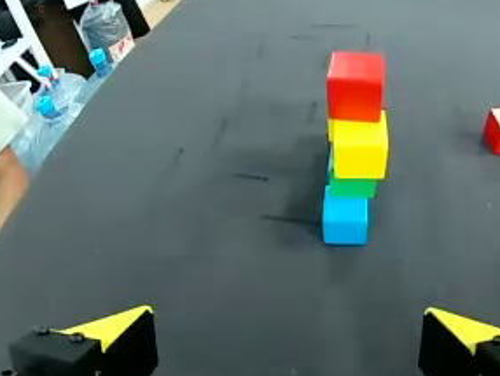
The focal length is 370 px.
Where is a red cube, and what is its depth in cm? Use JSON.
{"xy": [357, 74], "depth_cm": 19.3}
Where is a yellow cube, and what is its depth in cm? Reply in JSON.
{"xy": [361, 144], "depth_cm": 20.2}
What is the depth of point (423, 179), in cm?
28.7
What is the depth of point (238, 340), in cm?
22.5
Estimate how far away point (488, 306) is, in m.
0.21
